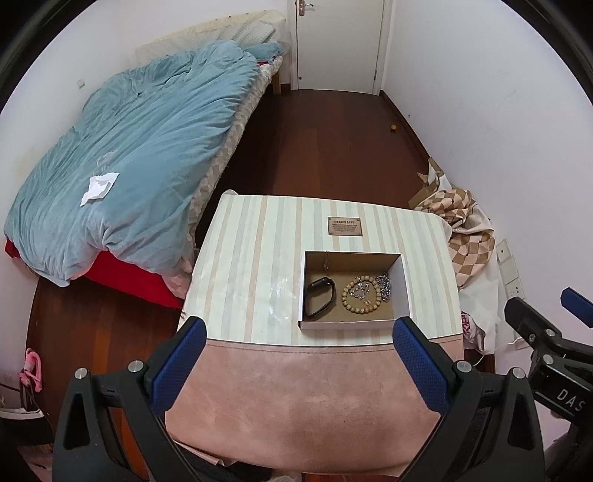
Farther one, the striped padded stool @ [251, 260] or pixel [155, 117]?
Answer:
Pixel [155, 117].
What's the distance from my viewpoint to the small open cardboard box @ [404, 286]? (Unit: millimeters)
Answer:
352 millimeters.
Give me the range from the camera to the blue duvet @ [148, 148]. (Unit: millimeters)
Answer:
430 millimeters.
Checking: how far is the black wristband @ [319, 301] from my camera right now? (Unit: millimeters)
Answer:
408 millimeters.
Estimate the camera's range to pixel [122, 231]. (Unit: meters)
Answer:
0.36 meters.
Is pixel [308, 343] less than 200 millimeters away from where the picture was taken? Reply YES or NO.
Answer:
NO.
